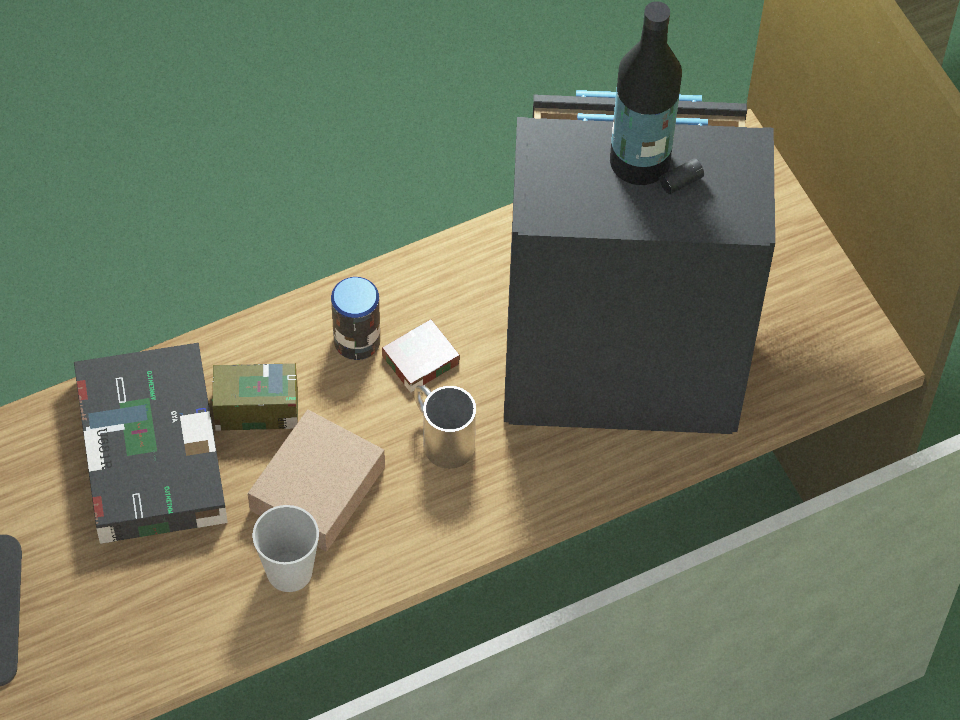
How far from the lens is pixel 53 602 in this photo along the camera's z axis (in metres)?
3.60

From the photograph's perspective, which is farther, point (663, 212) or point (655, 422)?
point (655, 422)

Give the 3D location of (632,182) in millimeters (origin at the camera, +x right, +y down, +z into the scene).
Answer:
(190, -221, 3369)

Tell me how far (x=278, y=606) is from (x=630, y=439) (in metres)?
0.54

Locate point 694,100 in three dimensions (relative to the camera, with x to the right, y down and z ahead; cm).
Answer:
(28.6, -34.7, 361.5)

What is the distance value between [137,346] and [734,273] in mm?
1519

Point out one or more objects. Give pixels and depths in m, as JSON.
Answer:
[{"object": "box", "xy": [420, 355], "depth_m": 3.770}, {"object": "can", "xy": [356, 318], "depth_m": 3.693}]

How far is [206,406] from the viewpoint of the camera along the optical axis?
3.69 meters

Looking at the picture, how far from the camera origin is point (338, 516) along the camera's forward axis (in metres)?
3.61

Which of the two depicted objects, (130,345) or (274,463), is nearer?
(274,463)

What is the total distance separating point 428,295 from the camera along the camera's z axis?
12.630 ft

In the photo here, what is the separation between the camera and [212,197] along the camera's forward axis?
187.53 inches

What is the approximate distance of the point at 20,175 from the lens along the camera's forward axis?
4781 millimetres

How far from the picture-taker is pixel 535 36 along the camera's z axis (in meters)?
4.95

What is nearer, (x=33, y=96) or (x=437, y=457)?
(x=437, y=457)

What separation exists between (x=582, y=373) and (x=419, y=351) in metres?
0.27

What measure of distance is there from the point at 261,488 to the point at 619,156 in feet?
2.27

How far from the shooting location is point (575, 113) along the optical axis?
140.80 inches
